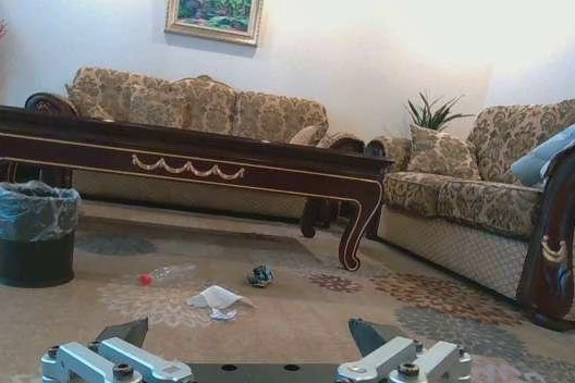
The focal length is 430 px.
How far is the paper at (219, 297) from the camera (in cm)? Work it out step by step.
True size ≈ 16.6 cm
Opposite edges: (196, 295), (249, 300)
Size in pixels = √((249 − 196)² + (300 − 295)²) = 53 px
Depth = focal length × true size ÷ size in pixels = 430 × 16.6 ÷ 53 = 134.7 cm
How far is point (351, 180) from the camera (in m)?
1.82
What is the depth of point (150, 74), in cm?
366.3
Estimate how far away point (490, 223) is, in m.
1.70
